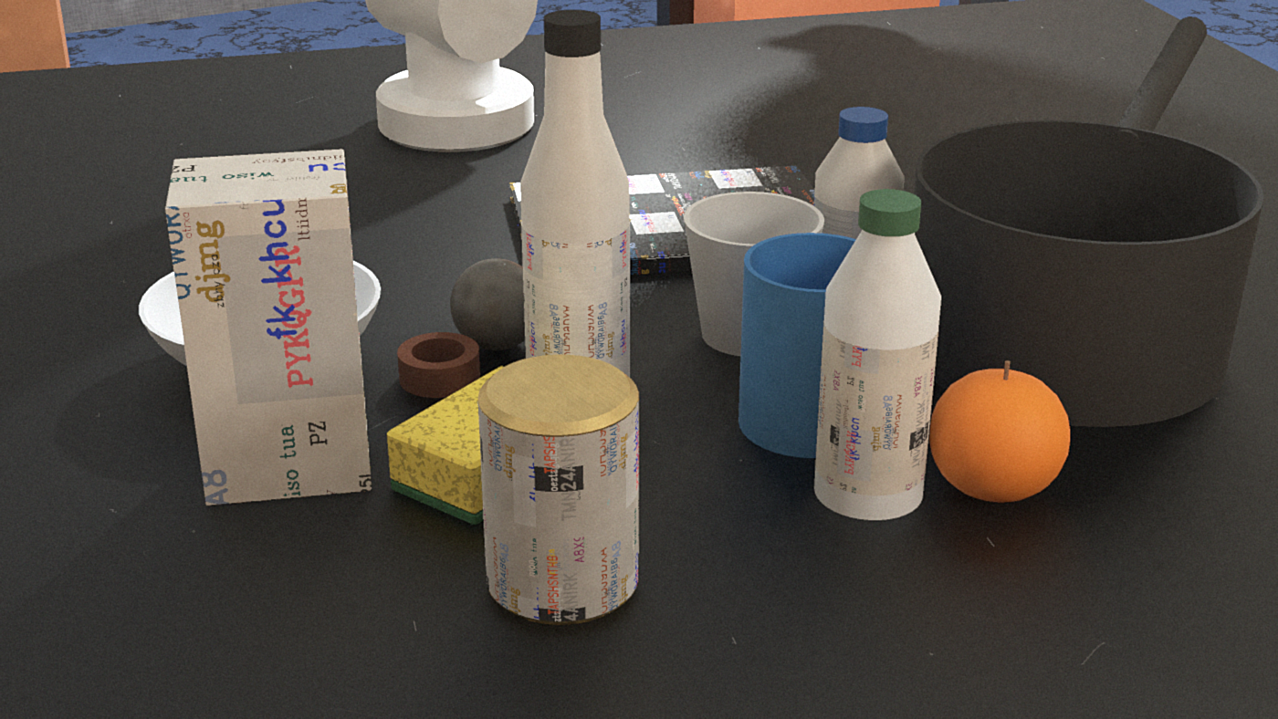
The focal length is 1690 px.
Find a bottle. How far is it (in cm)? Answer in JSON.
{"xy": [575, 208], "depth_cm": 90.1}
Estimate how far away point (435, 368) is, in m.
0.988
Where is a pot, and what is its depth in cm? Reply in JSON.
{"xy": [1086, 296], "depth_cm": 92.8}
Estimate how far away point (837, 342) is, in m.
0.845
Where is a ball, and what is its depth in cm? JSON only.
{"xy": [490, 304], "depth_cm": 101.4}
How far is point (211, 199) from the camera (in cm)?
82.0
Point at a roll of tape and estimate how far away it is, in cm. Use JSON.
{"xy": [437, 364], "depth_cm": 99.2}
